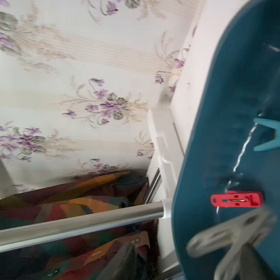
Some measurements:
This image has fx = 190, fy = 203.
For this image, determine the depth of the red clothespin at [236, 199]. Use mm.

Approximately 175 mm.

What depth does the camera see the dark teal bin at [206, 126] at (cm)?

Approximately 17.8 cm.

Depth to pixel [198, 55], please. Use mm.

Approximately 290 mm.

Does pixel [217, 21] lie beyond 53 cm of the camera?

No.

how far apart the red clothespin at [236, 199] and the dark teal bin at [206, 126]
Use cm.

Approximately 7.8 cm.

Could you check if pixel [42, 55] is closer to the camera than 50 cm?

Yes.

